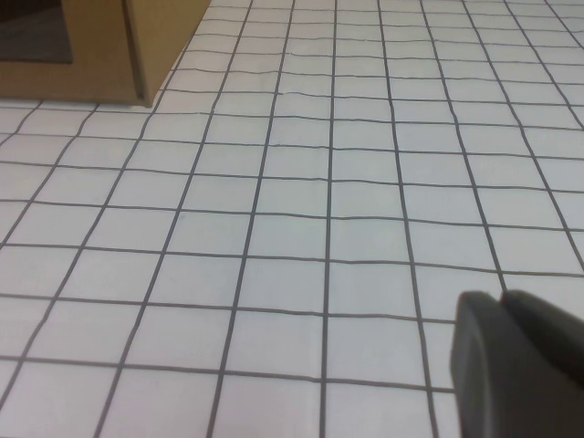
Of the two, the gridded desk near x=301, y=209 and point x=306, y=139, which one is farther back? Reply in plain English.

Point x=306, y=139 is the more distant one.

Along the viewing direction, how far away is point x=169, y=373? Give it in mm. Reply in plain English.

257 millimeters, roughly.

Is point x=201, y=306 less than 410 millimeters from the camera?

yes

